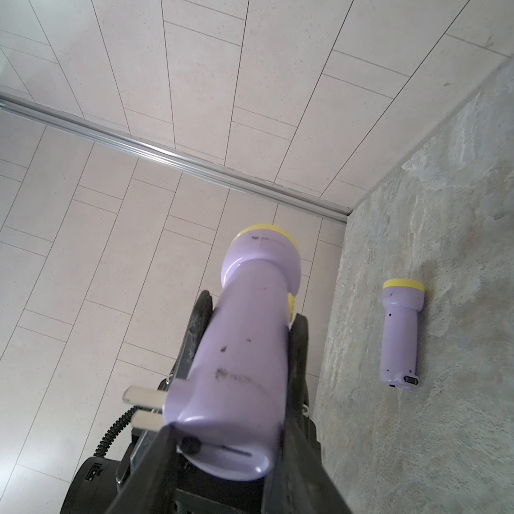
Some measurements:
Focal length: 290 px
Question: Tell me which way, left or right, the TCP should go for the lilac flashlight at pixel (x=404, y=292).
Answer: right

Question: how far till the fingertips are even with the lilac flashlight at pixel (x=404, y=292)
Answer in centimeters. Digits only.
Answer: 25.4

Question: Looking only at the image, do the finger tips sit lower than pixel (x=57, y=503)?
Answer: no

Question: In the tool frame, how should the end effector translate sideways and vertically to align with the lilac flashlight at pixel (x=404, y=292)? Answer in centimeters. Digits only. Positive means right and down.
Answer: (22.2, 9.9)

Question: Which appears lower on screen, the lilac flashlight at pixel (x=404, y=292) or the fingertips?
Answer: the fingertips

